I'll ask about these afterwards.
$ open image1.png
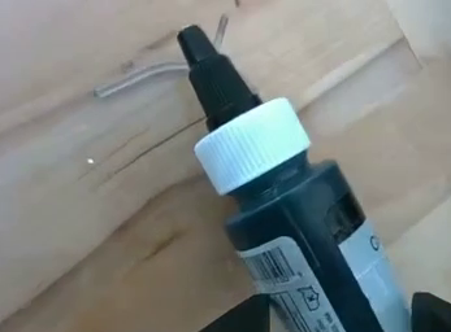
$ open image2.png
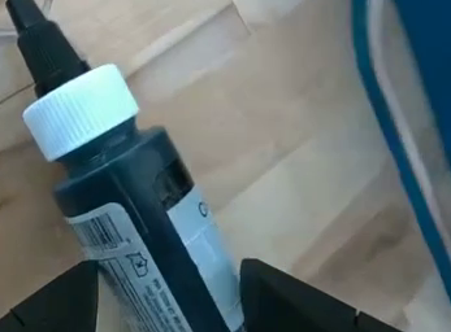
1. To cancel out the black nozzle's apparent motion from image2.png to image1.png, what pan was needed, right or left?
right
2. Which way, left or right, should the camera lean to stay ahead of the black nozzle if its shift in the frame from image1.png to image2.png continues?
left
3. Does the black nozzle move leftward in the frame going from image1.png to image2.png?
yes
